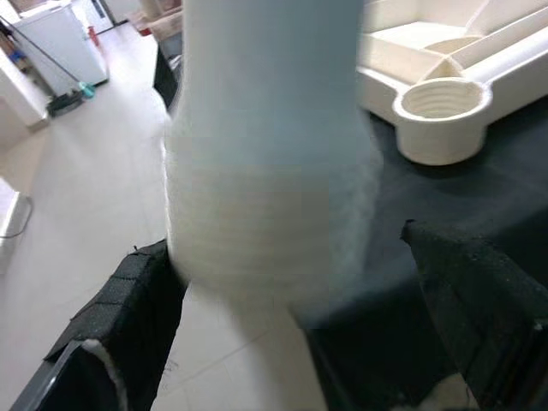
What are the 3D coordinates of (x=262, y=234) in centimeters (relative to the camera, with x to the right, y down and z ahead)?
(-0.3, 0.6, 7.4)

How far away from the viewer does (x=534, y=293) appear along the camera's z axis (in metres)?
0.063

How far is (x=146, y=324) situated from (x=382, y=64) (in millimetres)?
321

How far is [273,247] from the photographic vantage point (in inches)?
2.99

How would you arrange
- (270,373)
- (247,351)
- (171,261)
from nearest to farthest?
(171,261)
(270,373)
(247,351)

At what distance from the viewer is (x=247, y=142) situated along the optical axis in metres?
0.068

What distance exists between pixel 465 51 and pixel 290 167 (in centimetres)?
26.7

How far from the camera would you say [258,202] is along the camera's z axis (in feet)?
0.231

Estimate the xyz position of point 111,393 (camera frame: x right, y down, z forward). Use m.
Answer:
(-0.030, 0.034, 0.063)

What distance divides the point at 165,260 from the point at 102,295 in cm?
1.6

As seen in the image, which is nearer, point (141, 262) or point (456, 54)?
point (141, 262)

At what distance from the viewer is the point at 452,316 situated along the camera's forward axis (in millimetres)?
80

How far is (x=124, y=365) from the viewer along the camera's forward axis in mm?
65

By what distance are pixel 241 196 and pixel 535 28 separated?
31.6 centimetres

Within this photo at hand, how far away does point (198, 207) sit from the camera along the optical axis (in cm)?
7.4

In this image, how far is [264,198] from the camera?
0.070 metres

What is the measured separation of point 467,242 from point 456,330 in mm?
20

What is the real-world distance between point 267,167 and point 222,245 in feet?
0.069

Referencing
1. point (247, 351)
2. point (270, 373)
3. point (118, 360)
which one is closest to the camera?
point (118, 360)

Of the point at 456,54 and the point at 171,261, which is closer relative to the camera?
the point at 171,261

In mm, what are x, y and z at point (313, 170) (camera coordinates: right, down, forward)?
(7, -7, 70)

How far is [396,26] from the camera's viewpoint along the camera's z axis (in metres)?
0.431

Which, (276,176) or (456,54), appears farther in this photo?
(456,54)
